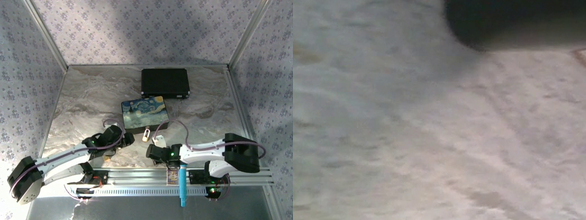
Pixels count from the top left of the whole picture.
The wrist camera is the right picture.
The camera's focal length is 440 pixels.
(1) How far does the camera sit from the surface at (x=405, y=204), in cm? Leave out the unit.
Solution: 12.8
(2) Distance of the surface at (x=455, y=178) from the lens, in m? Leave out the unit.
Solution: 0.132
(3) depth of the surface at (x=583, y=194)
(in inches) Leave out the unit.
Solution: 5.9
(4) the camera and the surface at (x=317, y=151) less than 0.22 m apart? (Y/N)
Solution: Y
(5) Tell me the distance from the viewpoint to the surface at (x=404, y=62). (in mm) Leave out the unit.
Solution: 124
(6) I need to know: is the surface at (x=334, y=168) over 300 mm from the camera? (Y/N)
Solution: N
